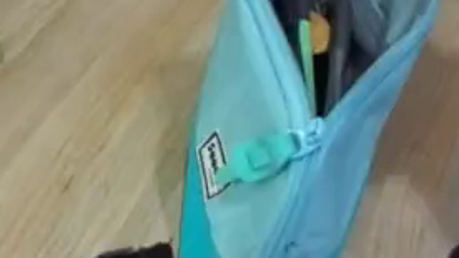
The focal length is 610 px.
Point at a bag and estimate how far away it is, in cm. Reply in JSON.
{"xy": [286, 132], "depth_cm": 24.7}
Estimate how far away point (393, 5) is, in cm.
34.1
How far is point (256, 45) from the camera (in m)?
0.27
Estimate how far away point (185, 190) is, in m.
0.32
